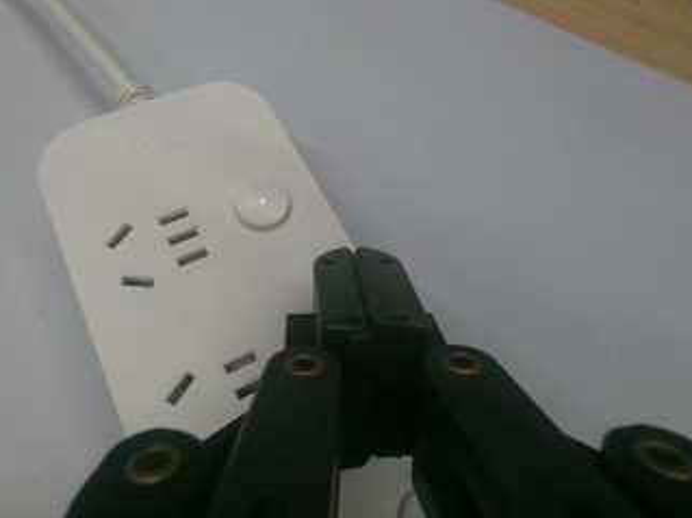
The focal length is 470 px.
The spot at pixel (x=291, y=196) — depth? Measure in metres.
The spot at pixel (x=291, y=196) has a depth from the camera of 0.127 m.
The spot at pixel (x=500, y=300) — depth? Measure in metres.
The spot at pixel (x=500, y=300) has a depth from the camera of 0.161 m.
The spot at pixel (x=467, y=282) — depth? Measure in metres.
The spot at pixel (x=467, y=282) has a depth from the camera of 0.161 m.
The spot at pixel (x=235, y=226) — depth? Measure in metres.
The spot at pixel (x=235, y=226) has a depth from the camera of 0.120 m.
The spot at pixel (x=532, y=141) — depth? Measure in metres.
The spot at pixel (x=532, y=141) has a depth from the camera of 0.192 m.
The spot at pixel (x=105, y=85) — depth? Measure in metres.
The spot at pixel (x=105, y=85) has a depth from the camera of 0.166 m.
